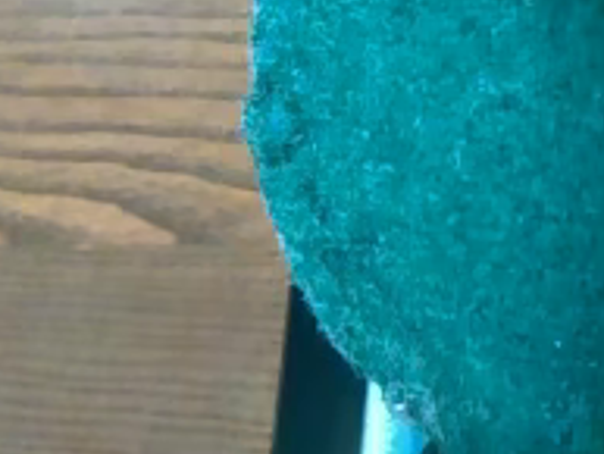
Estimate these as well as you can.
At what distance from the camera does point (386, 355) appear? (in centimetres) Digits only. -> 8.6
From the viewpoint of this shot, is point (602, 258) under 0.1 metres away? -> Yep
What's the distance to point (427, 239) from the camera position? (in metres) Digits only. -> 0.081
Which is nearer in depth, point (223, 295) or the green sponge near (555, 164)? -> green sponge near (555, 164)
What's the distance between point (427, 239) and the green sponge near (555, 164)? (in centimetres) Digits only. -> 1.2
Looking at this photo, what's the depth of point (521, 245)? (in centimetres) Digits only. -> 7.8
